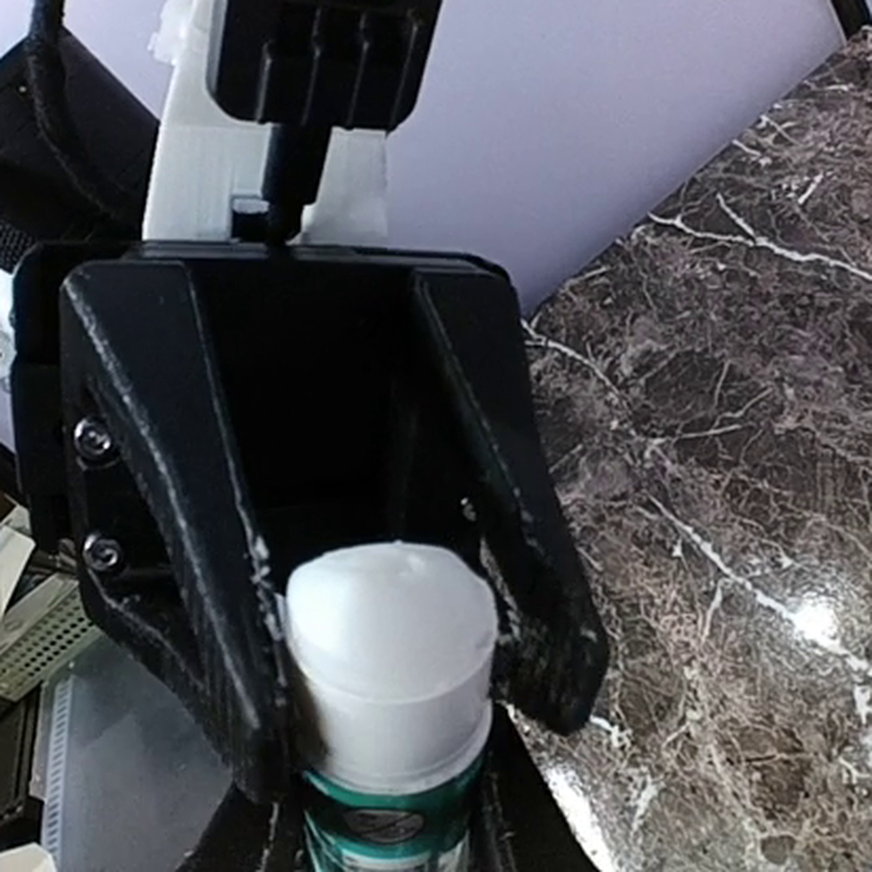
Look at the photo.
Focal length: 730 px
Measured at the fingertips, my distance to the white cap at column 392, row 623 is 4.3 centimetres.
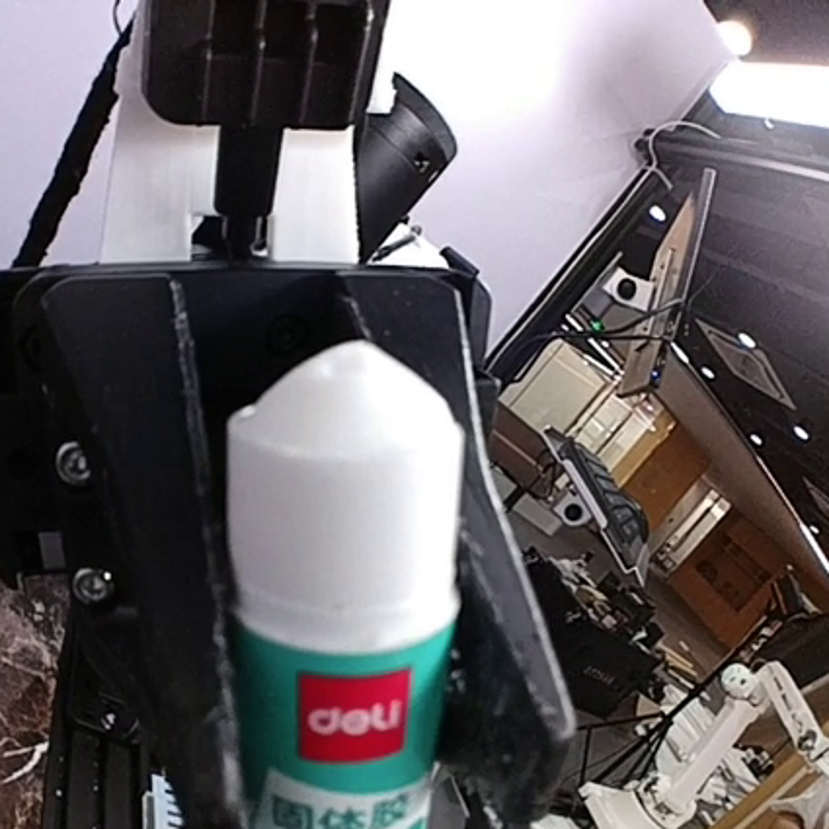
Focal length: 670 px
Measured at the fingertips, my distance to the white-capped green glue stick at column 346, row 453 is 6.9 centimetres.
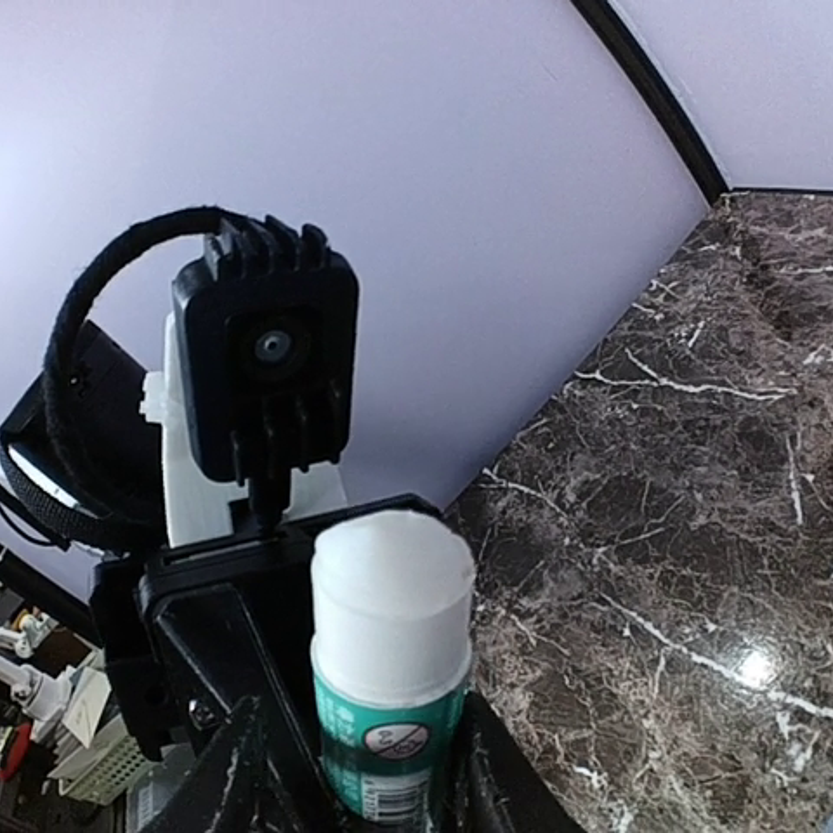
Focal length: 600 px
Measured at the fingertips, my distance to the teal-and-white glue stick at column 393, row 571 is 4.1 centimetres.
